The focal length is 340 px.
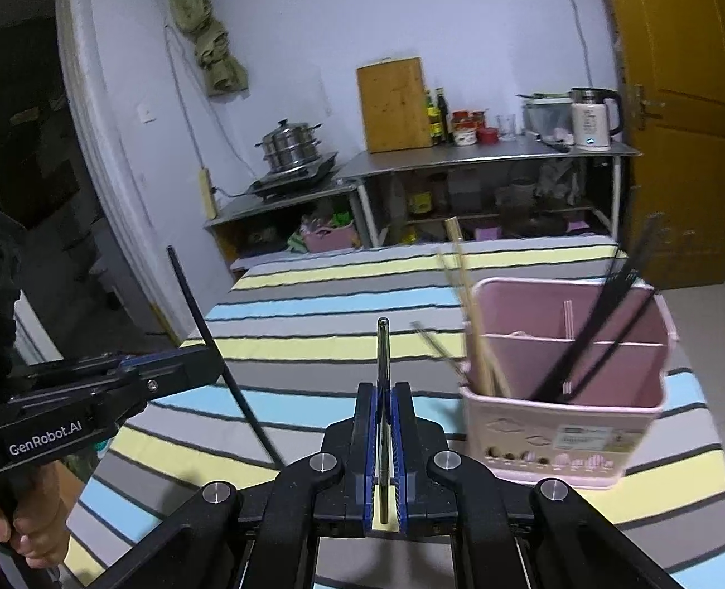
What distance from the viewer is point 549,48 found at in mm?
1098

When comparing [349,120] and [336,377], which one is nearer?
[336,377]

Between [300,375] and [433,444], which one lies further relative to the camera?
[300,375]

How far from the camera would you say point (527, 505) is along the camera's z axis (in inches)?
2.45

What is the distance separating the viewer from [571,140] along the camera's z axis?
1.036 meters

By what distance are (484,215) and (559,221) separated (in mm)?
350

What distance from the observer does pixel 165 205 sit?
1234 millimetres

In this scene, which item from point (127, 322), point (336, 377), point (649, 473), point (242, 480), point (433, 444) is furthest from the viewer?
point (127, 322)

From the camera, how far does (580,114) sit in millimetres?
915

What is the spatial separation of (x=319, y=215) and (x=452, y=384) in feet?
3.895

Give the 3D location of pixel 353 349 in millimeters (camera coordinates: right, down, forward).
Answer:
(-11, 71, 441)

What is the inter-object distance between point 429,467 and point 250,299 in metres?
0.609

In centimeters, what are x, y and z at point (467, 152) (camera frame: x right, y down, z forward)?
(39.9, -55.4, 120.8)

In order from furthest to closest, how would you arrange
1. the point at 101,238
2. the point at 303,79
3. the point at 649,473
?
the point at 101,238 → the point at 303,79 → the point at 649,473

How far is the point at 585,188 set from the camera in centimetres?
133.7

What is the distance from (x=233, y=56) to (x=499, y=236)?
164.1cm

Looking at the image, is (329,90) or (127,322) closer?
(329,90)

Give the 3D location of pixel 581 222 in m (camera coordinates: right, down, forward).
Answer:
(0.983, -0.337, 1.296)

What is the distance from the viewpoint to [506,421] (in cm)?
20.4

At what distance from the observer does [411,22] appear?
1.199m

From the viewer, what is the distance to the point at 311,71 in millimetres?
1429

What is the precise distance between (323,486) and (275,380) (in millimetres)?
379

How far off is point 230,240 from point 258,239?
14.2 centimetres
